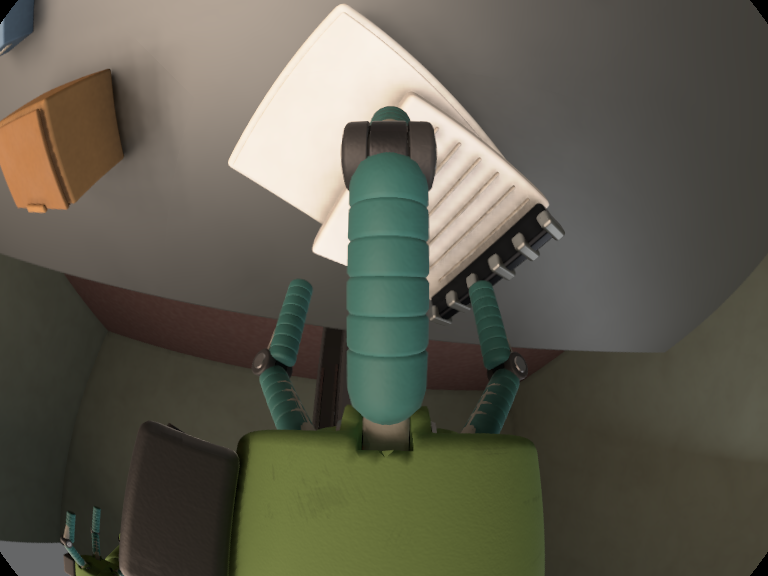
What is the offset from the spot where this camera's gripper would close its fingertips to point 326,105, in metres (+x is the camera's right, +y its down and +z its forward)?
(-0.038, -0.091, 0.013)

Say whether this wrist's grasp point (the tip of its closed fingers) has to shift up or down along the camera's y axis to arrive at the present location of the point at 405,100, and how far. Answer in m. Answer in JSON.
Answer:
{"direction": "up", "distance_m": 0.083}

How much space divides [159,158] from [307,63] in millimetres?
212

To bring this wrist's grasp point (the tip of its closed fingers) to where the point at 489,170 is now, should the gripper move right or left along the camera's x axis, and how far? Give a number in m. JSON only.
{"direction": "right", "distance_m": 0.064}

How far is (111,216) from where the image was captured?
251 millimetres

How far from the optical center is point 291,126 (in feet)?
0.502

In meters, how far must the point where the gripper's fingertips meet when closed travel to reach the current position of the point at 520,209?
0.114

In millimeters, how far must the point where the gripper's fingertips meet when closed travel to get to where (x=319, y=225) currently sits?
183

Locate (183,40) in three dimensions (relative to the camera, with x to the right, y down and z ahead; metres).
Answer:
(-0.168, -0.208, 0.125)

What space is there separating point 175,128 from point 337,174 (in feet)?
0.609

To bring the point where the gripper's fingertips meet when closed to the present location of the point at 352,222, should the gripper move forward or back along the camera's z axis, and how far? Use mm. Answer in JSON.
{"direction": "back", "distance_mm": 88}

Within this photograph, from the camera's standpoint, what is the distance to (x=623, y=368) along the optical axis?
61.34 inches

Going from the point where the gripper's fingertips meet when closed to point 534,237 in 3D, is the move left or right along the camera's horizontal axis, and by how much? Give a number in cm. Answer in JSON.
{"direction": "right", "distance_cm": 9.9}

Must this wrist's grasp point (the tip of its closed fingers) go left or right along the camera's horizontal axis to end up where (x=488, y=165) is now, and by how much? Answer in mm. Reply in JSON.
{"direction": "right", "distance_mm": 63}

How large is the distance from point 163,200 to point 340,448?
0.353 meters

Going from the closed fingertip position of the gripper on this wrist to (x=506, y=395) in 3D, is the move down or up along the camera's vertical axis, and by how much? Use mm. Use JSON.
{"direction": "down", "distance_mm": 64}

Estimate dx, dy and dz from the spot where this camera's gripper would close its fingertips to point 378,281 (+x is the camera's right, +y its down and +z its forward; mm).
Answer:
(-4, 19, -91)

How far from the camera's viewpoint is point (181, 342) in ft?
6.943

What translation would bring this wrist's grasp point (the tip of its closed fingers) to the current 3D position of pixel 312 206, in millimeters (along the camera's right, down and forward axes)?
(-58, -41, 71)

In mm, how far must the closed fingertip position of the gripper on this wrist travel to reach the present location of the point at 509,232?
111
